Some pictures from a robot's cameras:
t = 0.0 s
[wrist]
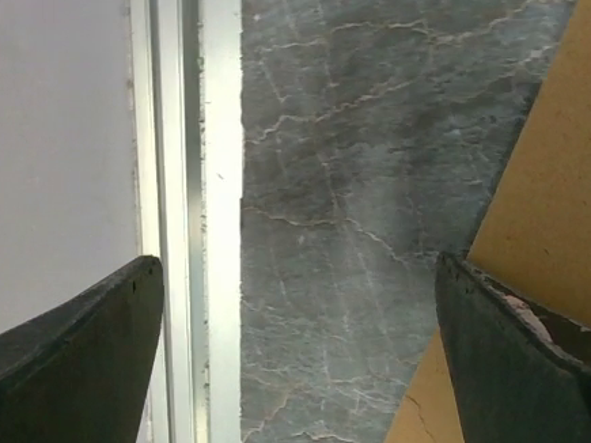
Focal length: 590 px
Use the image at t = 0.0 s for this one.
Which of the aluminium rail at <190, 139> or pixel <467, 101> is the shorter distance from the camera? pixel <467, 101>
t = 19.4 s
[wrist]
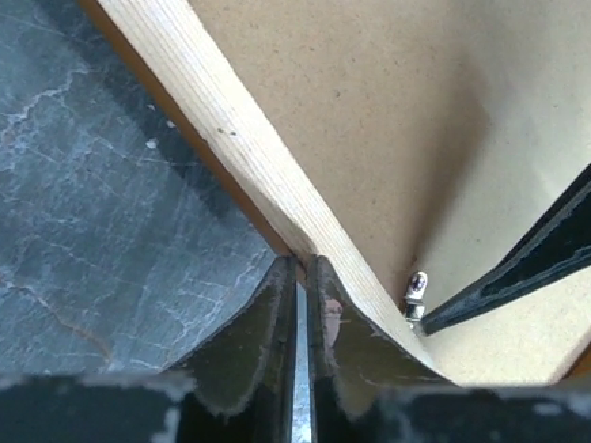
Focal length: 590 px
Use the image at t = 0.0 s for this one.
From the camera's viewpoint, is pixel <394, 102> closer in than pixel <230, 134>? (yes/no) Yes.
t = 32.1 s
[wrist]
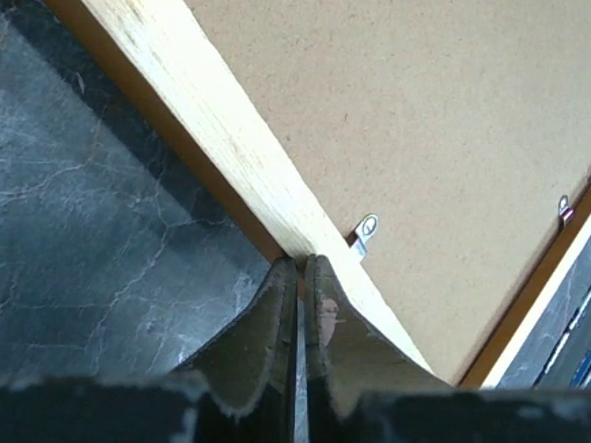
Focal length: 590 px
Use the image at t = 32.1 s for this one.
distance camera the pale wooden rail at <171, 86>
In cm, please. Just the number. 10.7
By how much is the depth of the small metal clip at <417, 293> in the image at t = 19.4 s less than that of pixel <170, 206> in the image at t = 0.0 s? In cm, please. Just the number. 4.7
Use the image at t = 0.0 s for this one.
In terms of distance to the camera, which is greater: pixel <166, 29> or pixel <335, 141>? pixel <166, 29>
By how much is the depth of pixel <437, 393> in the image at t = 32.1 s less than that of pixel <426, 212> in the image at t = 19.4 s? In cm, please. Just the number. 14.4
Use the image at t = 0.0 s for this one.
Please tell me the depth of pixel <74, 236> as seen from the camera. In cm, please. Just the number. 23.7
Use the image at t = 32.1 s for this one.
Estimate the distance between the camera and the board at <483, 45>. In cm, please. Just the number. 19.0
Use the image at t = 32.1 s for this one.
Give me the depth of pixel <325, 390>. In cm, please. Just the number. 7.0
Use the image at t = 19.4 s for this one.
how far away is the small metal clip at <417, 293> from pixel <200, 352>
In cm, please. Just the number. 10.9
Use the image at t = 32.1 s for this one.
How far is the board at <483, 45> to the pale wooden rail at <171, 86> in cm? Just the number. 12.4
